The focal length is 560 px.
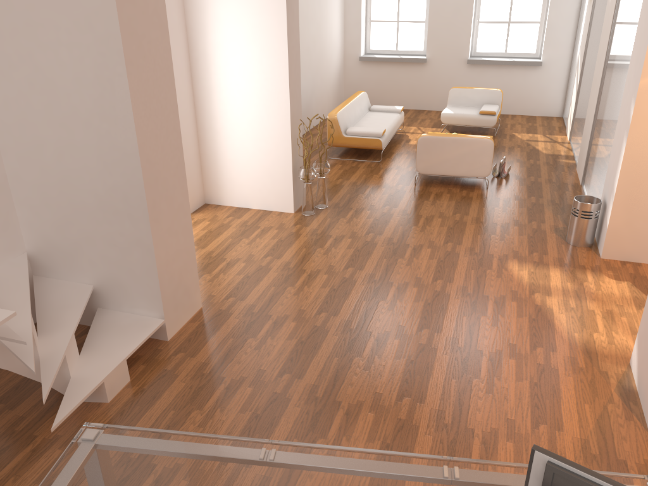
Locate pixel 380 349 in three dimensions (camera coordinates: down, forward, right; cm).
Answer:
(76, 398, 40)

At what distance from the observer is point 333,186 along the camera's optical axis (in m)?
7.15

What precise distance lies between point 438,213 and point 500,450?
3514 millimetres

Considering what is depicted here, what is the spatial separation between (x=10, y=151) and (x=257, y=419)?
2458 mm

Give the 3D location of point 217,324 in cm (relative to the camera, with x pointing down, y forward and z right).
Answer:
(62, 429, -82)

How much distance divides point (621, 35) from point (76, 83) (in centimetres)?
522

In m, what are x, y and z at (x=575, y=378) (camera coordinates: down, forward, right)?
(0.88, 3.67, 1.64)

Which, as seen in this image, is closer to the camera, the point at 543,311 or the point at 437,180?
the point at 543,311

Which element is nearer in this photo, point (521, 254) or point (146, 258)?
point (146, 258)

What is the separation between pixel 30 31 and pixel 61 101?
43cm

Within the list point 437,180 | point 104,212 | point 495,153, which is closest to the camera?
point 104,212

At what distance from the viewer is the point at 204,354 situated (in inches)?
155

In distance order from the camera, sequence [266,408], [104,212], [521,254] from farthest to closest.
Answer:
[521,254], [104,212], [266,408]

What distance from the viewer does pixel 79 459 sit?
6.93 feet

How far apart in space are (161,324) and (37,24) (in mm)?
2065

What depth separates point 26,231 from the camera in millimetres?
4085

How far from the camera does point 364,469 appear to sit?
205 centimetres

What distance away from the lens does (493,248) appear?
17.9 feet

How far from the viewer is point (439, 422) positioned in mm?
3314

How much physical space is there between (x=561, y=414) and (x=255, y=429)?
182 centimetres

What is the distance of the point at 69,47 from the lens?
3.35 meters

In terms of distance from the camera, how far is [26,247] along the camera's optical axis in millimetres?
4154

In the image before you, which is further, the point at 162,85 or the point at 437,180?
the point at 437,180
